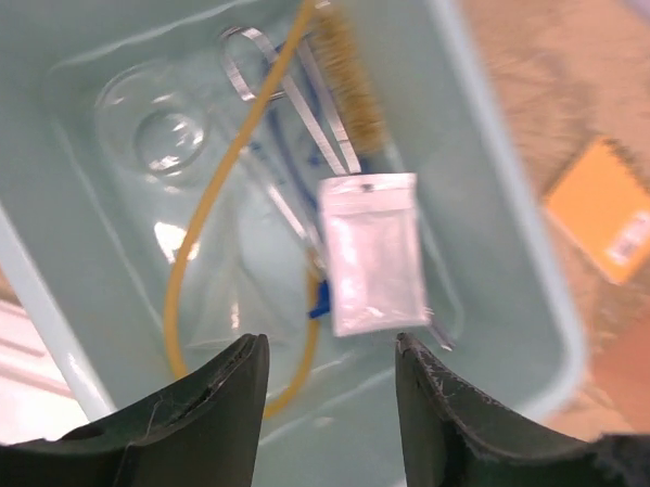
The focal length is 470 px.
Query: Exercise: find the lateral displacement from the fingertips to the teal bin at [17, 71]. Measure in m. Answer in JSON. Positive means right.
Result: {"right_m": -0.158}
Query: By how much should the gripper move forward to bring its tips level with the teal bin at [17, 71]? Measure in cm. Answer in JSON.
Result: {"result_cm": 14.1}
